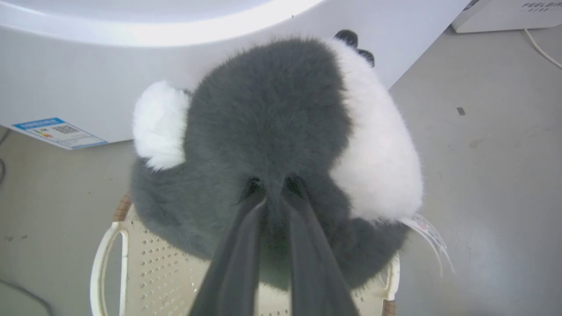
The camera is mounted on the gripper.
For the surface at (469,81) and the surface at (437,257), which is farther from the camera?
the surface at (469,81)
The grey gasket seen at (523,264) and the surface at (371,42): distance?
grey gasket not found
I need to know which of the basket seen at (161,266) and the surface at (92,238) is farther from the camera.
the surface at (92,238)
